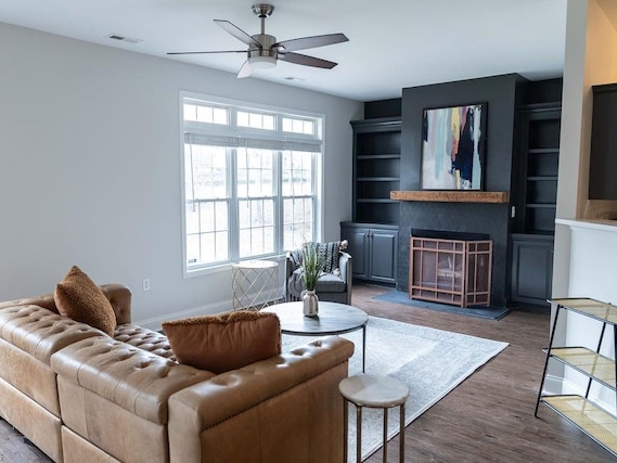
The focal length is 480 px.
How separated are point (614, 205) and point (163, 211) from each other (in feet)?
13.2

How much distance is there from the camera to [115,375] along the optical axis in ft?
6.36

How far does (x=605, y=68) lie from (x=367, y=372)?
2950 mm

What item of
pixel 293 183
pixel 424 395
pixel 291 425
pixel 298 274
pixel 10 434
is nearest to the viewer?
pixel 291 425

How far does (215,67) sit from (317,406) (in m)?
4.07

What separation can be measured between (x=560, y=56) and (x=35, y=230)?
508 centimetres

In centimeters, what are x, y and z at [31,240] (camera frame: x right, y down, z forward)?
(-225, 7, 387)

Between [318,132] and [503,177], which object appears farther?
[318,132]

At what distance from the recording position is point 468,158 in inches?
234

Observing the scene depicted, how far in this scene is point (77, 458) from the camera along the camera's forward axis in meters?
2.20

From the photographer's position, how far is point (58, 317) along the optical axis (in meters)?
2.74

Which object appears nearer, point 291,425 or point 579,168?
point 291,425

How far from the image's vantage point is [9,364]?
8.71ft

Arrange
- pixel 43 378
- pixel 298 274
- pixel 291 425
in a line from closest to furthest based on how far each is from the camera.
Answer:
pixel 291 425, pixel 43 378, pixel 298 274

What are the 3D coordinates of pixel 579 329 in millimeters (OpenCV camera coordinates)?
(1803, 650, 3231)

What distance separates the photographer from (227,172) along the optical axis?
18.1 feet

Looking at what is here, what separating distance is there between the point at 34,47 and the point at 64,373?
2883 millimetres

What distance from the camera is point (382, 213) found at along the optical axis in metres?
7.52

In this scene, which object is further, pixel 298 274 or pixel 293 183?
pixel 293 183

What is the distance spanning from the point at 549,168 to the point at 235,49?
4.05 m

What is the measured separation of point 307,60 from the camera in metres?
3.60

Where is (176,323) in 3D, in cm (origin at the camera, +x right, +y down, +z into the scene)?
(-56, 39, 202)

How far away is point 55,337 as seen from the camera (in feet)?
7.81
